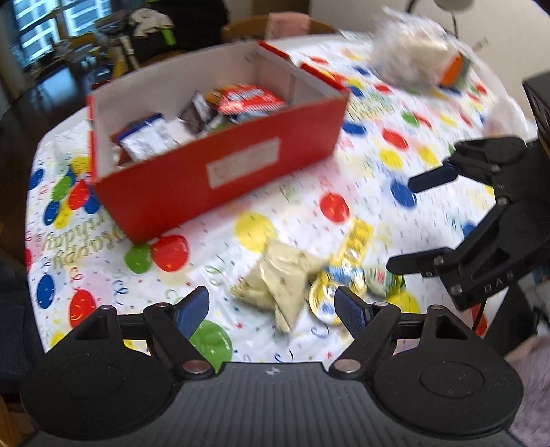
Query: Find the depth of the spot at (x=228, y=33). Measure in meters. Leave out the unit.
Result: 0.678
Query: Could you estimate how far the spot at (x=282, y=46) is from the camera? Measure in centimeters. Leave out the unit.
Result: 56.9
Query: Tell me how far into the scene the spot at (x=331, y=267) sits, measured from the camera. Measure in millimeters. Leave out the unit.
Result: 246
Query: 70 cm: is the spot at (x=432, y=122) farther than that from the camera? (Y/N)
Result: N
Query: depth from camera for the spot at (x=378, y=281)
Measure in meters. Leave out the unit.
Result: 0.234
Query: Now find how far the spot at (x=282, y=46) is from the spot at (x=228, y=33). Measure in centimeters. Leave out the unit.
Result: 26.8
